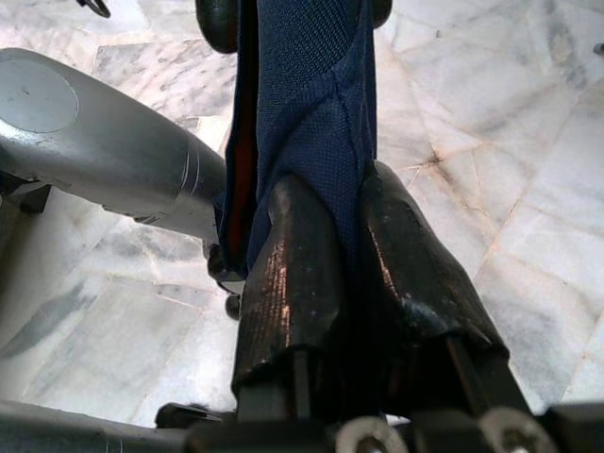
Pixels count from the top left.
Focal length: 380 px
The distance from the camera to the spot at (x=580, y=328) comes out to seventy-seven centimetres.
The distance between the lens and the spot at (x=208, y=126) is one hundred four centimetres.
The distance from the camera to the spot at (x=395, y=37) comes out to one hundred fifteen centimetres.
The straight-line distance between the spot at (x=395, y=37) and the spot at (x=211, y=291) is ninety-one centimetres.
